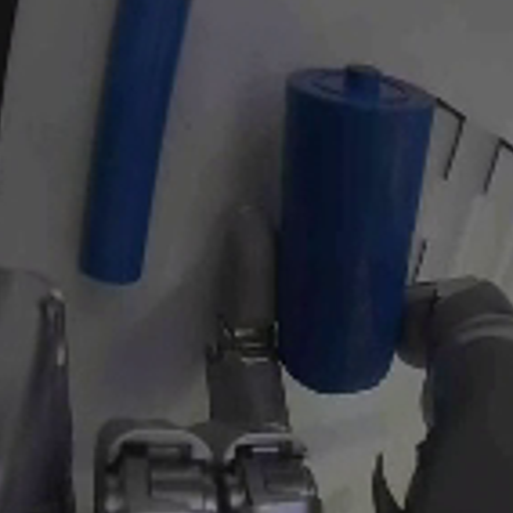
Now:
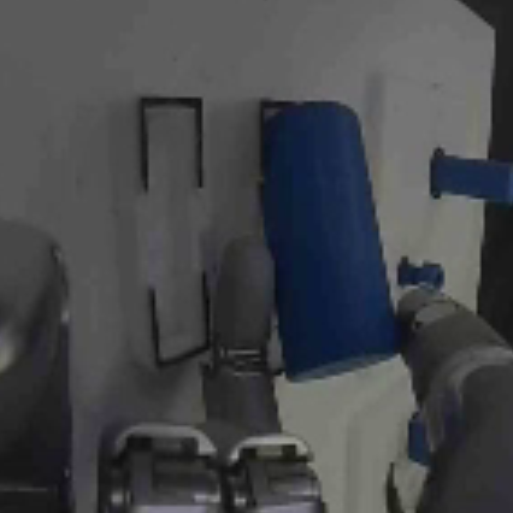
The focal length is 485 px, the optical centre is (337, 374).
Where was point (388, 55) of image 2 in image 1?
out of view
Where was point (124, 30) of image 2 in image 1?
[421, 32]
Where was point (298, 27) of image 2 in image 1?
out of view
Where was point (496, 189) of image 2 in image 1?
out of view
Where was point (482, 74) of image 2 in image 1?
out of view
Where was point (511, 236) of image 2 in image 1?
out of view
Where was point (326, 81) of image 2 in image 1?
out of view
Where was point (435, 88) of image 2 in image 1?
out of view
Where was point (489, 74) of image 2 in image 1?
out of view
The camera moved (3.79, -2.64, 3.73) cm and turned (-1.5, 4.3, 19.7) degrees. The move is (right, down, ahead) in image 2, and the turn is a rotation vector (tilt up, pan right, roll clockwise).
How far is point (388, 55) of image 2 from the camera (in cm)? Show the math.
In image 1: out of view, so can't triangulate
Depth by eye ≈ 19.5 cm
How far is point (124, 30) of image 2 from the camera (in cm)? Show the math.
In image 1: (421, 32)
Lens distortion: too large to triangulate
Depth by eye ≈ 10.3 cm
